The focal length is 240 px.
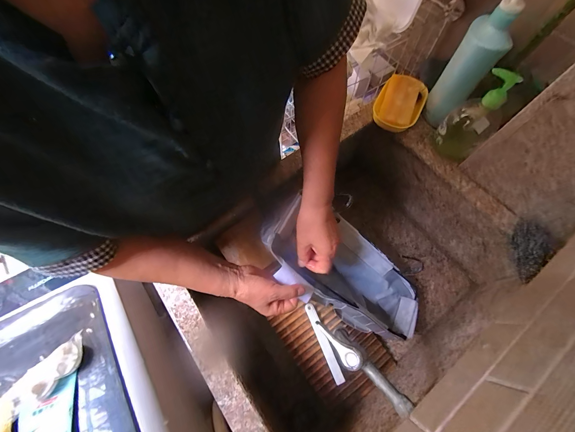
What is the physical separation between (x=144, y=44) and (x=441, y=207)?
2.021 feet

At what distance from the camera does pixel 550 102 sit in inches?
13.08

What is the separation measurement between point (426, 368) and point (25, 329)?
65.9 cm

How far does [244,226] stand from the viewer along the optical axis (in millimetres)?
563

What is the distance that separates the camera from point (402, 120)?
1.642 ft

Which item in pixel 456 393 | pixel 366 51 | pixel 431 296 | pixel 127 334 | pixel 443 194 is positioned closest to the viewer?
pixel 456 393

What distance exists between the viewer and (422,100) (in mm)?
532

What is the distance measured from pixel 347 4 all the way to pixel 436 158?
361 millimetres

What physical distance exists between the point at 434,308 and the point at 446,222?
21.7 centimetres

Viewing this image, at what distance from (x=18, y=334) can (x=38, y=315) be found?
30 mm

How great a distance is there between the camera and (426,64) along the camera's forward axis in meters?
0.61

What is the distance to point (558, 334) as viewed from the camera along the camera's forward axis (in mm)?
204

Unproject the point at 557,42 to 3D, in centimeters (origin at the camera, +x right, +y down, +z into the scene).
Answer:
(49.3, -31.5, 44.4)

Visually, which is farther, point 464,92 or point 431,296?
point 431,296

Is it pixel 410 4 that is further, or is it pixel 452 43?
pixel 452 43

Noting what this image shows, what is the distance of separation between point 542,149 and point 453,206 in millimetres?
188

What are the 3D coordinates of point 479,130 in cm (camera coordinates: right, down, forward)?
(39.3, -17.5, 50.0)

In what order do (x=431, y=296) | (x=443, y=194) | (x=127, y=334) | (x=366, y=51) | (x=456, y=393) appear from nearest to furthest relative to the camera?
(x=456, y=393) < (x=127, y=334) < (x=366, y=51) < (x=443, y=194) < (x=431, y=296)

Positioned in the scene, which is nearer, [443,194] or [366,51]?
[366,51]

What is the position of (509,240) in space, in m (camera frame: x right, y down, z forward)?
(0.420, 0.046, 0.461)

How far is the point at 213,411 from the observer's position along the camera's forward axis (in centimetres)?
39.3

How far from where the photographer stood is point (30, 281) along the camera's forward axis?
392 millimetres

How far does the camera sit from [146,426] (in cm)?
29.4
